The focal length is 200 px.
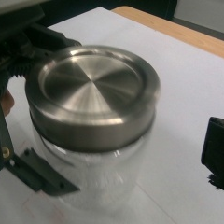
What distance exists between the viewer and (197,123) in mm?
303

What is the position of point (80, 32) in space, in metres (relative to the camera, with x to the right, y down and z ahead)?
(-0.075, -0.190, 0.477)

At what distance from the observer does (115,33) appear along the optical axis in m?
0.47

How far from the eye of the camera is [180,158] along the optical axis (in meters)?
0.27

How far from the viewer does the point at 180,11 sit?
1788 mm

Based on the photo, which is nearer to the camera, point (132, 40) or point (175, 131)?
point (175, 131)

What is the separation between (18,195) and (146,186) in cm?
14.7

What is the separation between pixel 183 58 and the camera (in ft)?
1.35

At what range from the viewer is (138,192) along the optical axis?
9.15 inches

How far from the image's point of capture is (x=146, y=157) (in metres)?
0.26

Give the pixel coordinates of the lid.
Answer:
(93, 93)

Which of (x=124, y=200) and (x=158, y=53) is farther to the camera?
(x=158, y=53)

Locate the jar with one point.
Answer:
[95,182]

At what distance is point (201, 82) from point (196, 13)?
5.308ft

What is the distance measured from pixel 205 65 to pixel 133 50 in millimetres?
135

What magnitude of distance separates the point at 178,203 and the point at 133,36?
35.8 centimetres

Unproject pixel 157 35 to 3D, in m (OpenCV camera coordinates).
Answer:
(0.099, -0.173, 0.472)

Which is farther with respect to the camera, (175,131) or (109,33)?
(109,33)

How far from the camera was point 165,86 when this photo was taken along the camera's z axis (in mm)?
355
